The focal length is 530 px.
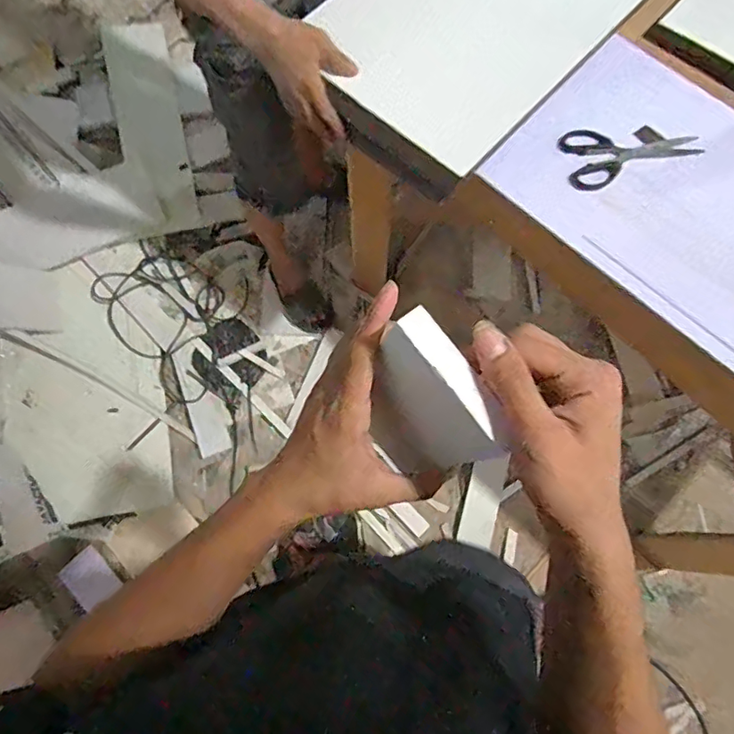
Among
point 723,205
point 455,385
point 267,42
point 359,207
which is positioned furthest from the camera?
point 359,207

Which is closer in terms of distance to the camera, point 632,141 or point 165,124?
point 632,141

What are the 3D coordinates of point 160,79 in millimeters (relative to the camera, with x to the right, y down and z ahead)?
(-633, -882, 1622)

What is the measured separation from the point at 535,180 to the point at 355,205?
52.7cm

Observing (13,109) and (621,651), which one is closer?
(621,651)

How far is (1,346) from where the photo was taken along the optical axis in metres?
1.451

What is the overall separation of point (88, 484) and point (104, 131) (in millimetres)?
1056

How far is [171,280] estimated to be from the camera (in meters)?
1.549

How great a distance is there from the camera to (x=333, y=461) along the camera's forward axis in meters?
0.332

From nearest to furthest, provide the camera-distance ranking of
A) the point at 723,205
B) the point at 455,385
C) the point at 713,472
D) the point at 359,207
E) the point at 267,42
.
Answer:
the point at 455,385 < the point at 267,42 < the point at 723,205 < the point at 359,207 < the point at 713,472

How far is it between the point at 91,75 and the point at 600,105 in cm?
153.7

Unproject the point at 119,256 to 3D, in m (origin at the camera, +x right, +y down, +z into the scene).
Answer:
(-0.725, -0.323, 1.550)

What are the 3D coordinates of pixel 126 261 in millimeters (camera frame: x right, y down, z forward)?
(-706, -309, 1547)

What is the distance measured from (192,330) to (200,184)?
0.453m

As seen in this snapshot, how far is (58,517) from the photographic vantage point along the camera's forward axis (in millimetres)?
1376

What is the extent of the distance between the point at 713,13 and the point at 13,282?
1.681m

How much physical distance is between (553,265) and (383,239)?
53.4cm

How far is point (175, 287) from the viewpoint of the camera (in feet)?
5.087

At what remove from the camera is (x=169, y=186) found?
1598mm

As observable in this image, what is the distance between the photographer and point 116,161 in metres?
1.610

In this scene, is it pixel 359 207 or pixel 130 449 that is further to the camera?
pixel 130 449

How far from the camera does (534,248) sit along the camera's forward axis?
59.62 inches

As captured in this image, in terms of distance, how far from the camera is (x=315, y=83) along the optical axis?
0.757 meters
